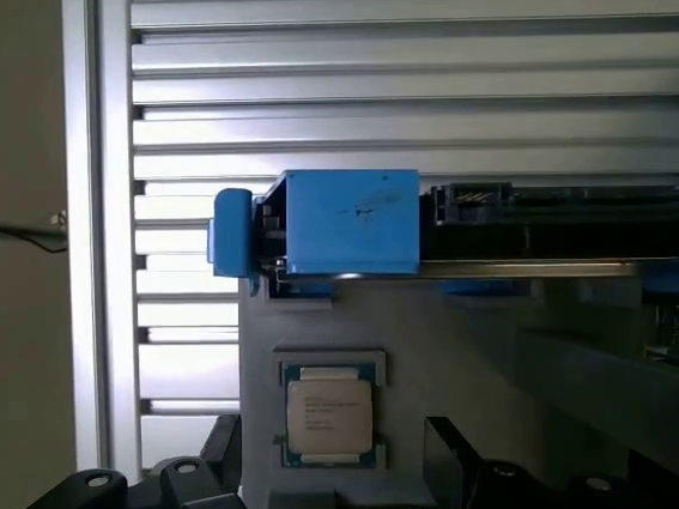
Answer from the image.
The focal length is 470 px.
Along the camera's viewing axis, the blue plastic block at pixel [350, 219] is 9 centimetres out.
